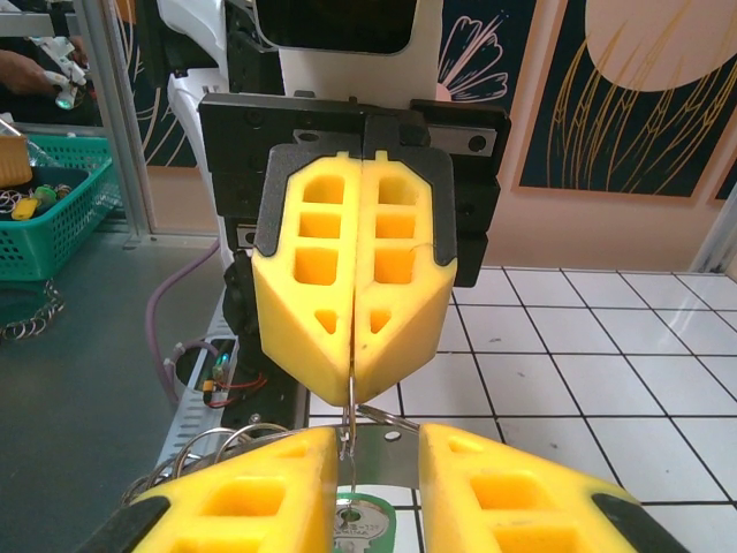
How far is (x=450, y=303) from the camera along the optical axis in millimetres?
654

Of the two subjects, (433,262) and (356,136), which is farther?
(356,136)

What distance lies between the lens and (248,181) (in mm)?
155

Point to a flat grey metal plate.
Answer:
(392, 462)

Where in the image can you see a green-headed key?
[366,521]

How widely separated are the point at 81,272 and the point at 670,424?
78.0 cm

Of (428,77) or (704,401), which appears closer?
(428,77)

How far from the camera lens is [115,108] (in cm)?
64.5

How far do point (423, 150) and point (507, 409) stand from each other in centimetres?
42.8

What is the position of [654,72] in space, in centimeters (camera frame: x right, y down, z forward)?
(42.3, -30.9, 66.5)

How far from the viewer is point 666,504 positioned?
0.414 m

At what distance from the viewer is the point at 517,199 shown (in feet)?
2.505

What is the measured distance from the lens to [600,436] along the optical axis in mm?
474

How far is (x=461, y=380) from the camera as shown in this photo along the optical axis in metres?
0.528

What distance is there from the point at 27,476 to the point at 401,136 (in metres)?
0.455

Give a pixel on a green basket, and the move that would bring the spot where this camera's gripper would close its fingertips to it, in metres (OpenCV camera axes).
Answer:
(52, 219), offset (-0.421, -0.116, 0.504)

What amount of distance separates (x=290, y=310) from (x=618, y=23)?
2.427 ft

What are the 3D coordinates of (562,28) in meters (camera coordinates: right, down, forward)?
(0.271, -0.353, 0.629)

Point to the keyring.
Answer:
(350,398)

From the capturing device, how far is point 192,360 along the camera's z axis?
0.524 metres

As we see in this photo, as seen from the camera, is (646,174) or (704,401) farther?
(646,174)
